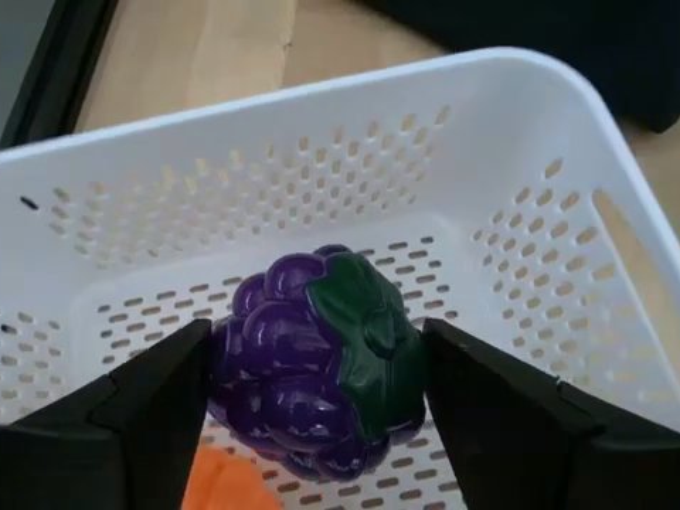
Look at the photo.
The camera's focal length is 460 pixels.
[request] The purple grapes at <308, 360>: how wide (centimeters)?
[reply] 4 cm.
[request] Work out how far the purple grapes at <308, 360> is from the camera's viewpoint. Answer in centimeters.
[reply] 8 cm.
